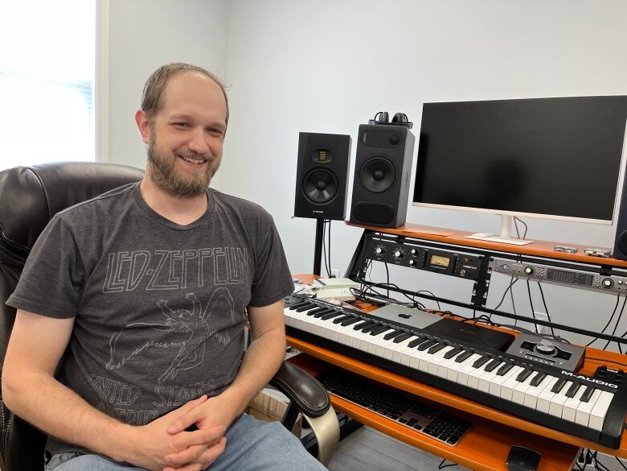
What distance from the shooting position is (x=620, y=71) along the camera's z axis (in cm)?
191

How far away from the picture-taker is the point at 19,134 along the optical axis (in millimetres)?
2590

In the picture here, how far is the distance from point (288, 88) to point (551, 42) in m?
1.68

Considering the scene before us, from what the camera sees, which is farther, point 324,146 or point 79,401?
point 324,146

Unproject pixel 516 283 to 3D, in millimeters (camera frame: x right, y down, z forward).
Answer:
(1038, 247, 2221)

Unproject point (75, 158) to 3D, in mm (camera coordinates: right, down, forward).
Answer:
(-1554, -505, 2840)

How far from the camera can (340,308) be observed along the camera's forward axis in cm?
151

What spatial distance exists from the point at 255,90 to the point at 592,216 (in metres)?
2.58

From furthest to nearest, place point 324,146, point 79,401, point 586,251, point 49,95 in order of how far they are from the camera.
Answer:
1. point 49,95
2. point 324,146
3. point 586,251
4. point 79,401

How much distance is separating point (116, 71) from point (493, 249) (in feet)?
8.68

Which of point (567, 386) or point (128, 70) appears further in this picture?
point (128, 70)

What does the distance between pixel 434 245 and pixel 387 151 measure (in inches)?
16.4

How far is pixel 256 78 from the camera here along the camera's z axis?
3.32 m

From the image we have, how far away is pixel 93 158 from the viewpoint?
9.57ft

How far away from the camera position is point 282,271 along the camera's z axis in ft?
4.19

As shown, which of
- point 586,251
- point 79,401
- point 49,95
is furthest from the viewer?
point 49,95

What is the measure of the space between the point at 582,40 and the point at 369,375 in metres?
1.85

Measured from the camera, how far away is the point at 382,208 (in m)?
1.73

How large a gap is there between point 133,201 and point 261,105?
7.87ft

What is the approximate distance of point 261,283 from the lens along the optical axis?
125cm

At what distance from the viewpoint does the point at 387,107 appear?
8.59 feet

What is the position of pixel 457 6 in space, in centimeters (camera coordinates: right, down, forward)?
(77, -121, 230)

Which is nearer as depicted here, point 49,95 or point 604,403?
point 604,403
